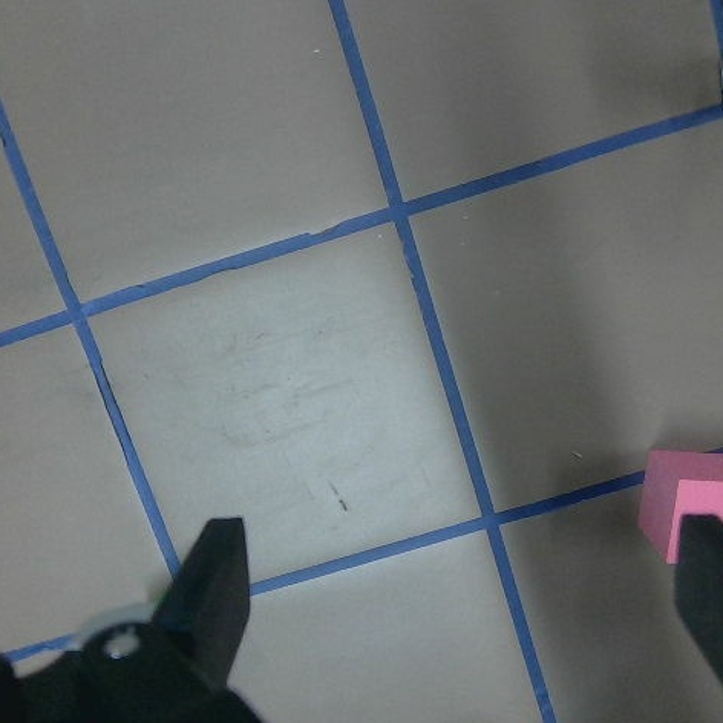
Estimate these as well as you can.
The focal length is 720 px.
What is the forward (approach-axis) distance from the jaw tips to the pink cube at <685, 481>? Looking down the gripper's axis, the fingertips are behind the pink cube at <685, 481> by 11.5 inches.
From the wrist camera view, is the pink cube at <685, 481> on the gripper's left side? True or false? False
